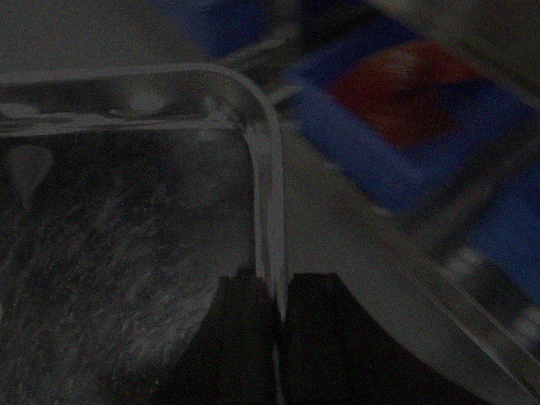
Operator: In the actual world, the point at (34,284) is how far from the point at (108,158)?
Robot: 0.06m
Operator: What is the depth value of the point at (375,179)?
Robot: 0.82m
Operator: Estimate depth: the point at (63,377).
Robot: 0.15m
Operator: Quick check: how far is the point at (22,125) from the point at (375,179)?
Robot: 0.71m
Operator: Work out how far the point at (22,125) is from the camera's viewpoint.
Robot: 0.18m
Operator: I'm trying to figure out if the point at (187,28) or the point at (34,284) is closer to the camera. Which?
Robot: The point at (34,284)
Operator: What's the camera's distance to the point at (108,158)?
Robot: 0.17m
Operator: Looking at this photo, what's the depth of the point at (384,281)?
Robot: 1.03m
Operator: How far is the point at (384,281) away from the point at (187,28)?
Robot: 0.88m
